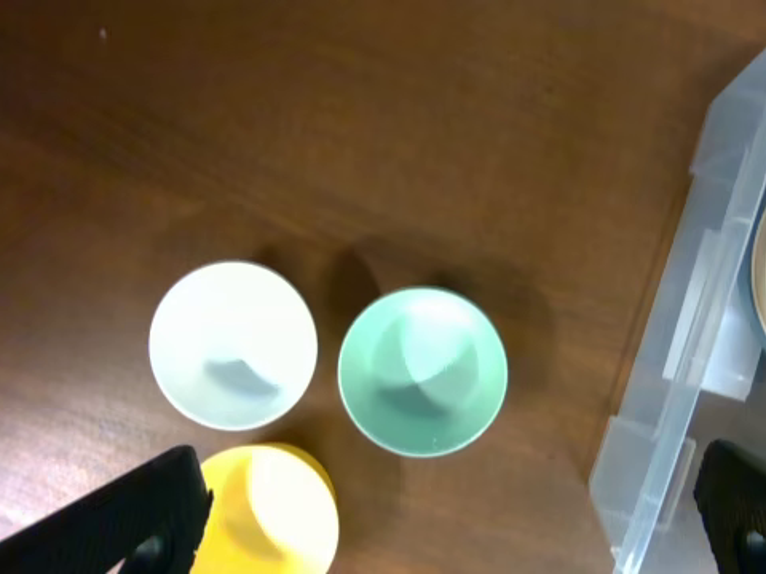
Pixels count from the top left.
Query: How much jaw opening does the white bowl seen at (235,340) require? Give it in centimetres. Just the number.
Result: 11.9
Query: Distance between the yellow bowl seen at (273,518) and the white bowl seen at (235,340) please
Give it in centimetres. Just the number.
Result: 14.6
